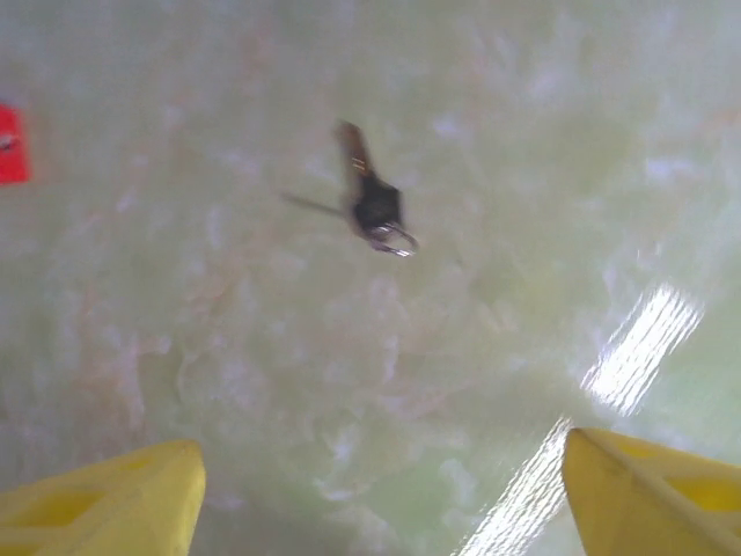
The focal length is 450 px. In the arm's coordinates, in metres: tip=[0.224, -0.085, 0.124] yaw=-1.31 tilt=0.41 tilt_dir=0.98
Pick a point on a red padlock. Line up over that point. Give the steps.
Red padlock: pixel (8, 176)
Going straight down, the gripper lands at: (449, 327)
Offset right in the image ≈ -0.234 m
Offset up in the image ≈ 0.078 m
Image right, in the arm's axes = (cos(yaw), sin(yaw)) = (cos(-1.31), sin(-1.31)) = (0.258, -0.966)
Image up, in the arm's axes = (-sin(yaw), cos(yaw)) = (0.966, 0.258)
Move = offset right × image right + offset up × image up = -0.234 × (0.258, -0.966) + 0.078 × (0.966, 0.258) = (0.015, 0.246) m
Target = tip + move = (0.224, -0.085) + (0.015, 0.246) = (0.239, 0.161) m
Distance to move = √(0.015² + 0.246²) = 0.246 m
Lined up to begin with (within 0.02 m)? 0.246 ≥ 0.02, so no
